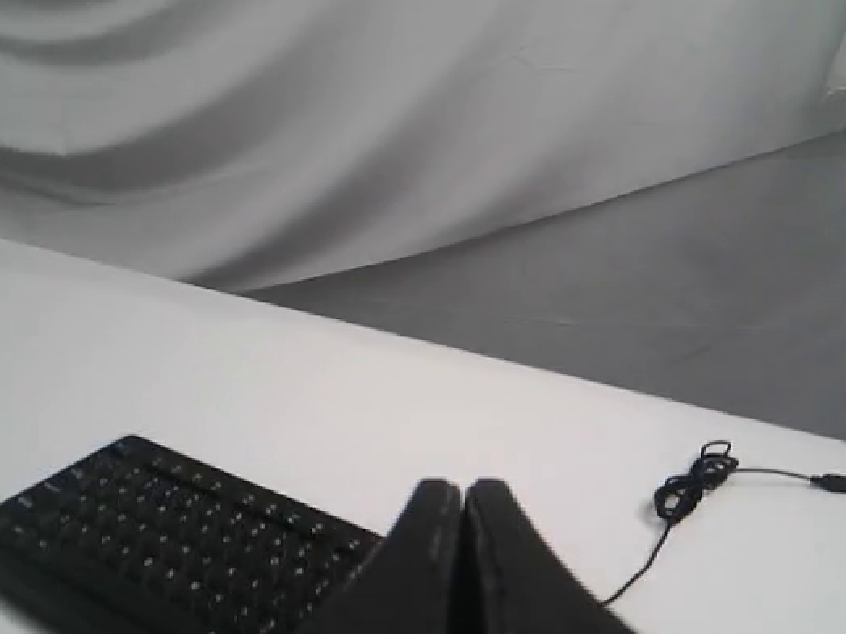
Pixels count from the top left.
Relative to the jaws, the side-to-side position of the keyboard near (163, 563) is 0.166 metres left.
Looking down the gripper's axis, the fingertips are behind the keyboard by 0.296 metres.
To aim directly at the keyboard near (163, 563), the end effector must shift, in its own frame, down.
